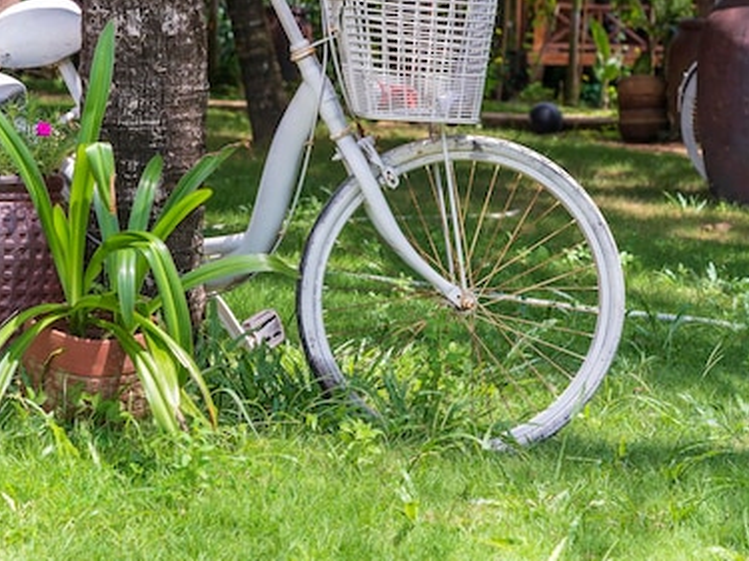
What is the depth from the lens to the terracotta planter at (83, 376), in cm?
398.8
